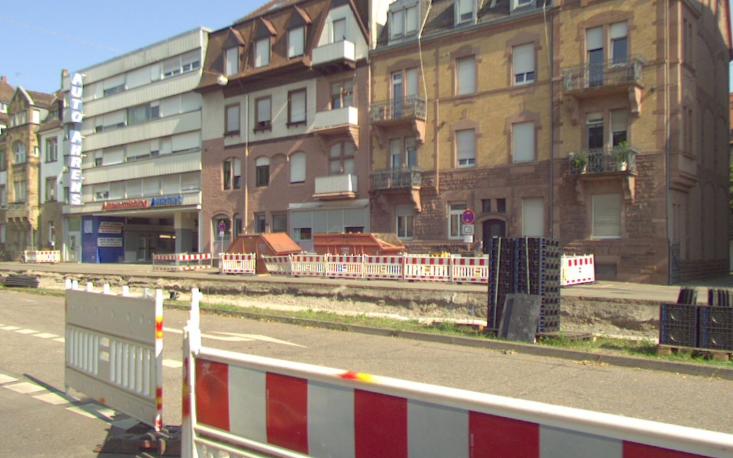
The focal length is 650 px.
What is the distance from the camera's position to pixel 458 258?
29150 mm

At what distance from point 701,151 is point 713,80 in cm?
473

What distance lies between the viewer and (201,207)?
144 feet

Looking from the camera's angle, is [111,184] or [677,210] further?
[111,184]

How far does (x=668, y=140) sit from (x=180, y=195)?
31.6 m

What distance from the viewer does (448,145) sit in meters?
32.1

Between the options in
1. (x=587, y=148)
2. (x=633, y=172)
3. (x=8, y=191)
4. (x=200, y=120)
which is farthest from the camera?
(x=8, y=191)

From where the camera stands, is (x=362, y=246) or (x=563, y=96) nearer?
(x=563, y=96)

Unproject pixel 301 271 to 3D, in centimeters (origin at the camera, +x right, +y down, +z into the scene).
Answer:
(-309, 191, 3042)

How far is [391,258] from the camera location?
27.5 m

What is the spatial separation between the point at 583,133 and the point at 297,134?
55.3 ft

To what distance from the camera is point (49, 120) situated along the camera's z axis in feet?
192

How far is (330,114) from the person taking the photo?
35.8m

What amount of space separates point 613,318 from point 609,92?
14050mm

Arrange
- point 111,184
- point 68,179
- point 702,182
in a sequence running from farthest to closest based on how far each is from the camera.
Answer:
1. point 68,179
2. point 111,184
3. point 702,182

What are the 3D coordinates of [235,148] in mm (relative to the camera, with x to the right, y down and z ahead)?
(-8484, -5054, 41783)

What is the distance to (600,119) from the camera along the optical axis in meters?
27.6

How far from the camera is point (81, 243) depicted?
5403 cm

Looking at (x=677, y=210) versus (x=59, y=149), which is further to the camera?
(x=59, y=149)

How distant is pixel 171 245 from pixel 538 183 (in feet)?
128

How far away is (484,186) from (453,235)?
3.25 metres

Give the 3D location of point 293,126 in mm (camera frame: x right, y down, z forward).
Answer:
(-4358, -5907, 38505)

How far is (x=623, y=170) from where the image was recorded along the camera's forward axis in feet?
85.9
